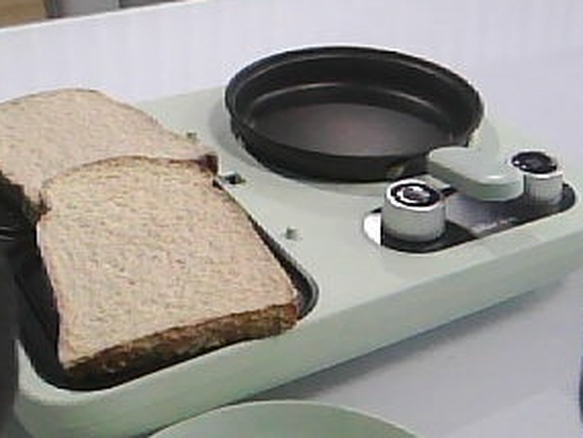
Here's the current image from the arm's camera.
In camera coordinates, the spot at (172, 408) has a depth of forty-five centimetres.
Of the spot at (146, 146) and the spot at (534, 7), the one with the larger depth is the spot at (534, 7).
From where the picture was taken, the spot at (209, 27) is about ninety-five centimetres away.
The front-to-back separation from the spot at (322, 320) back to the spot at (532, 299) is eleven centimetres.
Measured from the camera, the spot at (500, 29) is ninety-six centimetres away.
